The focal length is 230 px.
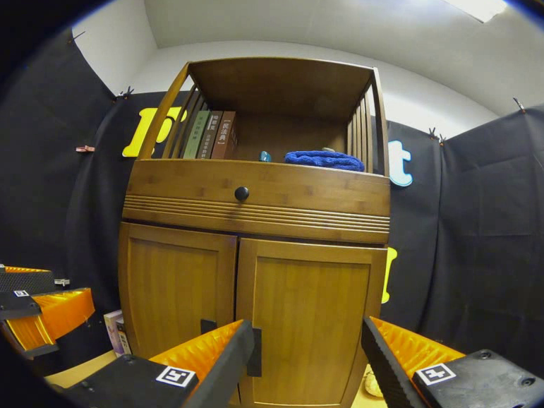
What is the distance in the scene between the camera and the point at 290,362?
0.331m

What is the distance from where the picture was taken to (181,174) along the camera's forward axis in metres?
0.413

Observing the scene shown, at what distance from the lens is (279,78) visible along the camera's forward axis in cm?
61.8

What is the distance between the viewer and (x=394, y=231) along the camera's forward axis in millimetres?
922

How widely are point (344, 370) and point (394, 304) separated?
728 mm

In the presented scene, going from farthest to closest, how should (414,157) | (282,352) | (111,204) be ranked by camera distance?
(414,157) → (111,204) → (282,352)

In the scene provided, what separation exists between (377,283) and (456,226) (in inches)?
32.53

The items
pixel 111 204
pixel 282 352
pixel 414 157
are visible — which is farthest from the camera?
pixel 414 157

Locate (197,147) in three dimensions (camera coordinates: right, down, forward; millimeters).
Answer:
(-235, -200, 658)

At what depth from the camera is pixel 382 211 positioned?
0.382m

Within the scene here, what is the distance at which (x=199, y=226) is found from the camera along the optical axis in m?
0.386

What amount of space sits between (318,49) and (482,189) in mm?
1493

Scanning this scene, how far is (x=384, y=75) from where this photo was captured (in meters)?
1.221

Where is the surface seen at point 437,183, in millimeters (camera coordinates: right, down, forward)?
(877, -146, 978)

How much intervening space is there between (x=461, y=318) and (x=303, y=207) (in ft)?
3.173

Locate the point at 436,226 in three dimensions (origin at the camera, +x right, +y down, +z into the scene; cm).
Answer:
(83.2, 12.2, 92.8)

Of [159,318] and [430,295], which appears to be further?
[430,295]

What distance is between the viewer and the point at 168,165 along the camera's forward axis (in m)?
0.418

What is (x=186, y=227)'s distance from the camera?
0.393 meters

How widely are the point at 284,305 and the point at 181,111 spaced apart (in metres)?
0.663

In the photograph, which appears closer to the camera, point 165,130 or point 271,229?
point 271,229

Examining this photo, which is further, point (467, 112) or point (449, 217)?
point (467, 112)

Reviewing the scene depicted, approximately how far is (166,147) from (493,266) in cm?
126.3
